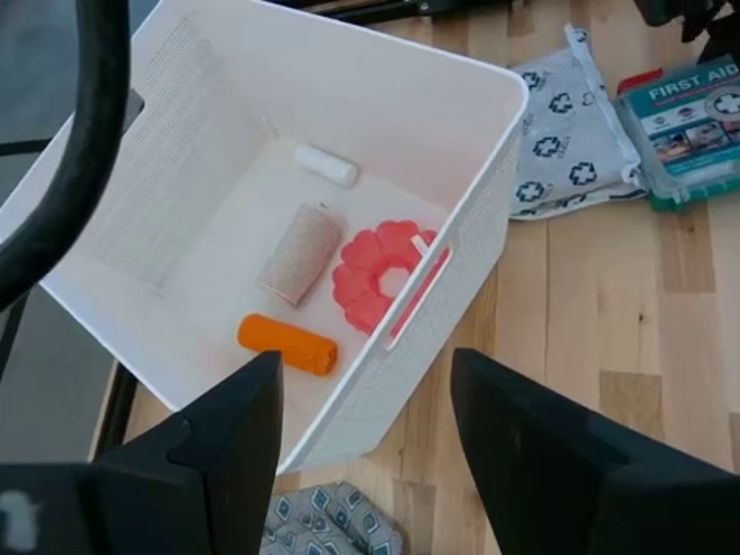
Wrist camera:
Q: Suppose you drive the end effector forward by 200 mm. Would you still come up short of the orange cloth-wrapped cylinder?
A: Yes
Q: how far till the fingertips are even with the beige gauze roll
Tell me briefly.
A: 416 mm forward.
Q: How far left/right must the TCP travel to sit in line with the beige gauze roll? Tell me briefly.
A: 40 mm to the left or so.
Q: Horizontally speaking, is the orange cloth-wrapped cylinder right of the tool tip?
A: No
